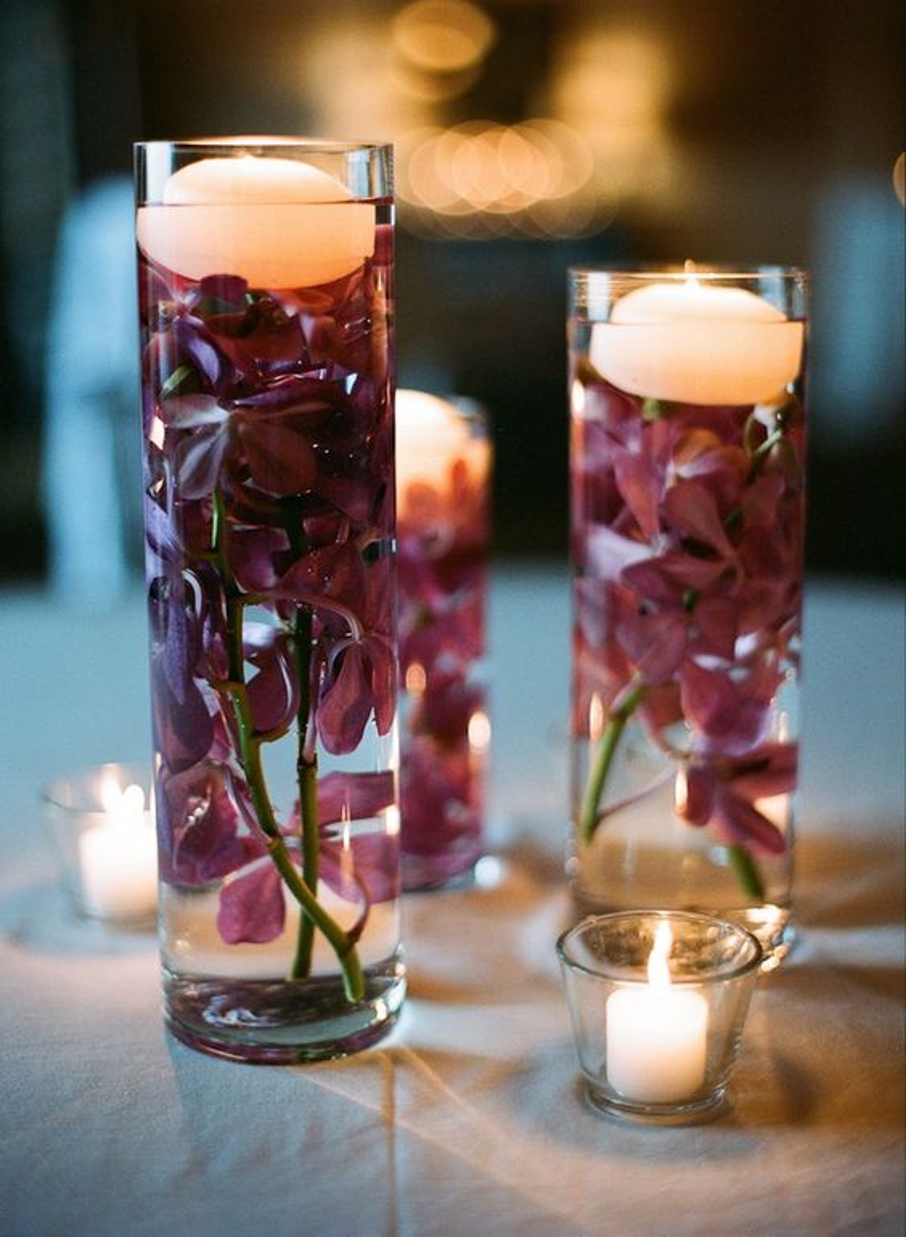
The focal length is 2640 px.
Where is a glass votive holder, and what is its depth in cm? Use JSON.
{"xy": [657, 1009], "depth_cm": 83.3}
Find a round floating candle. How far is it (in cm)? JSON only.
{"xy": [257, 224], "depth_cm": 83.9}
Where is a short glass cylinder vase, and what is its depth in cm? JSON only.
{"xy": [270, 588], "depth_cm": 85.8}
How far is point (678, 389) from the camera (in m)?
0.93
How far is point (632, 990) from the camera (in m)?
0.84
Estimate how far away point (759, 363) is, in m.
0.92
